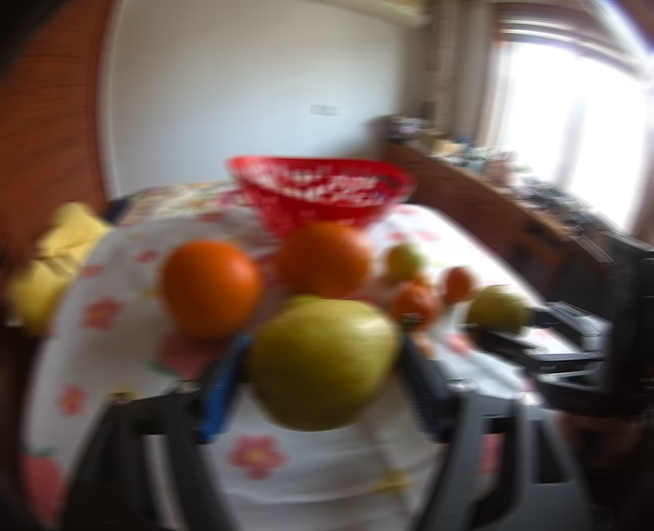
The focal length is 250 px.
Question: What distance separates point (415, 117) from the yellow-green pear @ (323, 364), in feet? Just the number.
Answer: 8.6

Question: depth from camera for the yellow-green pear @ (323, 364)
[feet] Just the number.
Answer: 0.3

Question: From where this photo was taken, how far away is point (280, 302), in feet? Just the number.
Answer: 0.8

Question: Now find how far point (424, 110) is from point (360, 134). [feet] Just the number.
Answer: 2.5

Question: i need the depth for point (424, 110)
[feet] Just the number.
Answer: 6.5

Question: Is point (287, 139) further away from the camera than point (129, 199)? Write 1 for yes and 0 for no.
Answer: 1

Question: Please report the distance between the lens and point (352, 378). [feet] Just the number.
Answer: 0.3

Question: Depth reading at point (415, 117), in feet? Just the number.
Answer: 6.6

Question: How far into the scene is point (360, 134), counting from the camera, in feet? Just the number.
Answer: 6.6

